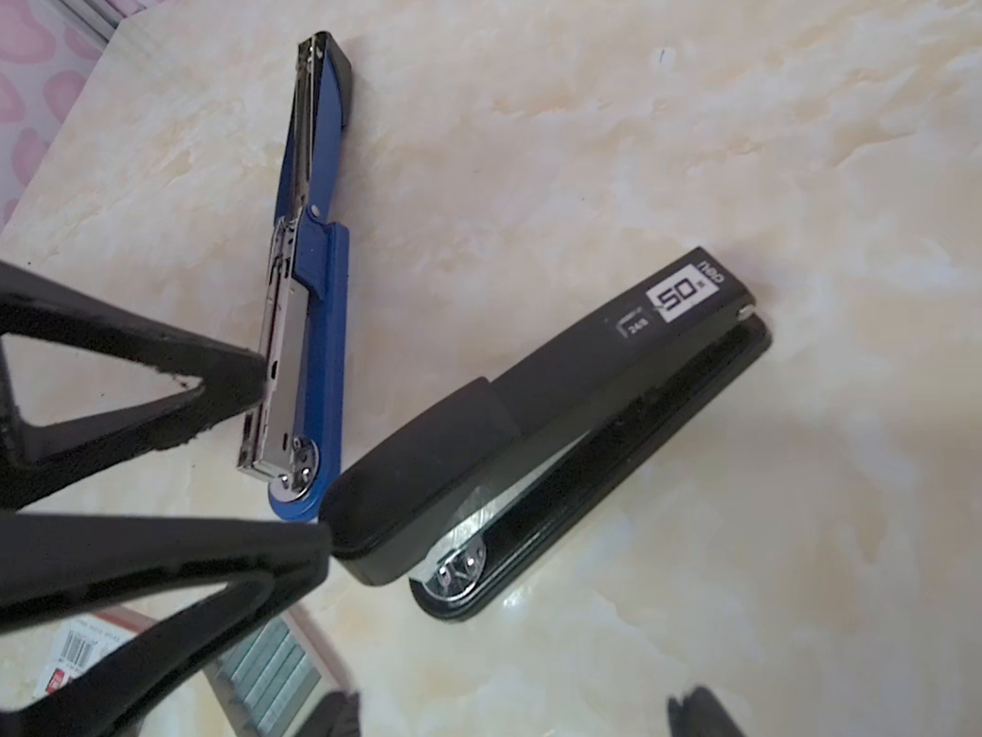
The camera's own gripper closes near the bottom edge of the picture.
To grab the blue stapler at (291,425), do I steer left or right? Left, I think.
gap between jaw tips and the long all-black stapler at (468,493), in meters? 0.090 m from the fingertips.
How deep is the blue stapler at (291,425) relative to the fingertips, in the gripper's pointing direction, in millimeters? 179 mm or so.
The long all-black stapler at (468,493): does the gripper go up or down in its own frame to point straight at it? Move down.
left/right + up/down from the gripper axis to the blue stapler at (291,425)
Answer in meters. Shift 0.094 m to the left and 0.063 m down.
